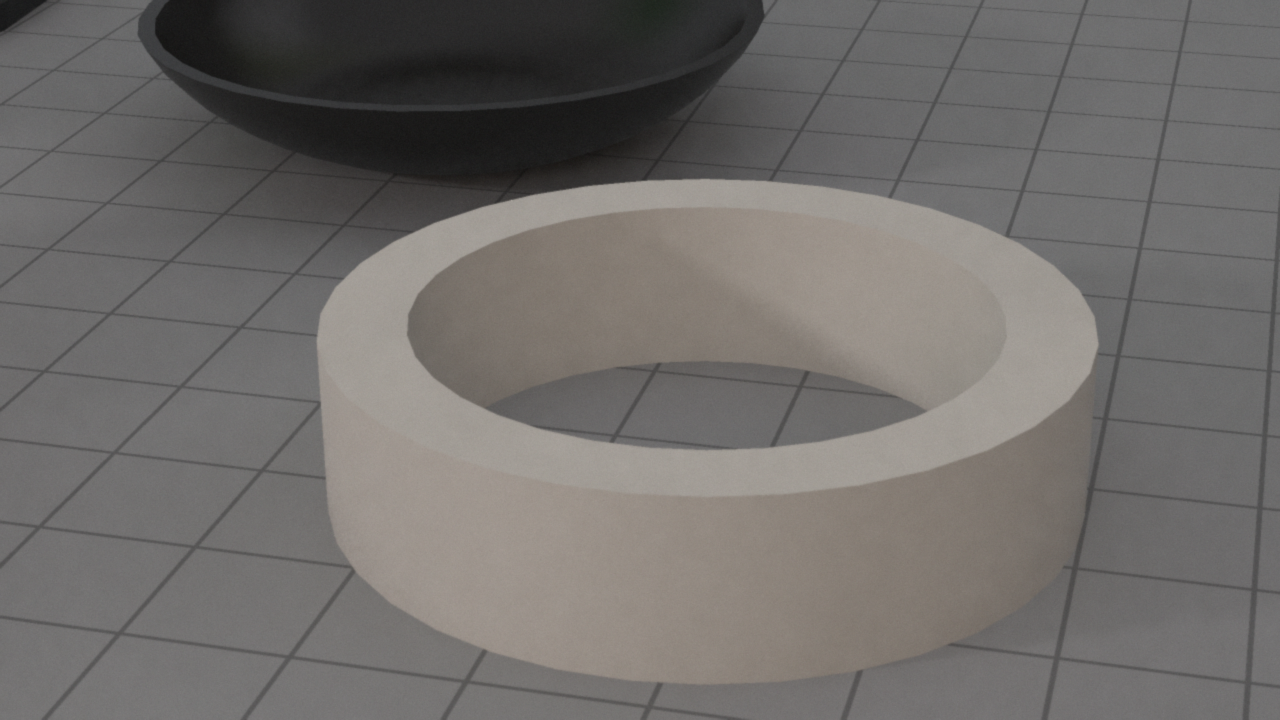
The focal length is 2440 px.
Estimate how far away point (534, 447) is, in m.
0.276
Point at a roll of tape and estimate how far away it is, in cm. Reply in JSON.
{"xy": [707, 522], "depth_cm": 26.7}
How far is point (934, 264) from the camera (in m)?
0.330
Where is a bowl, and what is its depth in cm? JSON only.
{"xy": [446, 72], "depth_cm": 46.5}
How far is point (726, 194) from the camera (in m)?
0.349
